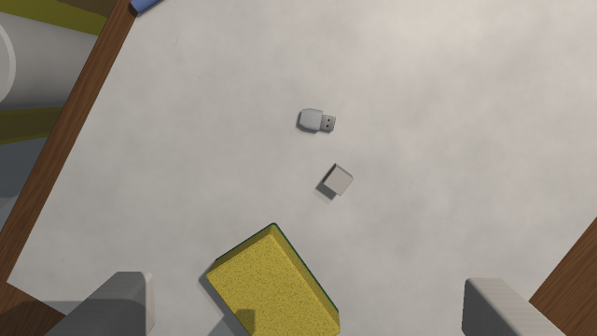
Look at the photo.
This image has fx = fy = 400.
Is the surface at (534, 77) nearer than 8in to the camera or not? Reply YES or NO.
NO
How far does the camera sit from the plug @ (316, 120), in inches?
~13.4in
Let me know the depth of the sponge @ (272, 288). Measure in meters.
~0.345m
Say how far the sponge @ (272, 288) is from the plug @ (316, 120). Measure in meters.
~0.150m
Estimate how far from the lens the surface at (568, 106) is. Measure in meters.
~0.338m
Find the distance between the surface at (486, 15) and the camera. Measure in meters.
~0.328m
